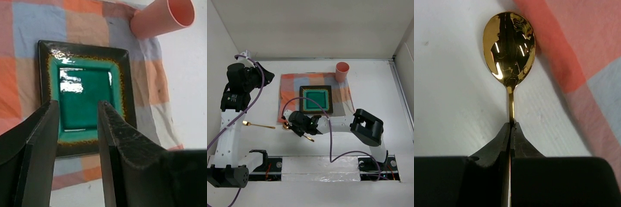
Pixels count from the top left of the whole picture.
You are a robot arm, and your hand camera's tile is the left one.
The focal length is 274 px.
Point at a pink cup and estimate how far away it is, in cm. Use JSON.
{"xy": [163, 14], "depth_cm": 54.7}
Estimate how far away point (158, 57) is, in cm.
65.0
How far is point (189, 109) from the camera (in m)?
0.69
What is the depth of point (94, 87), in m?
0.54
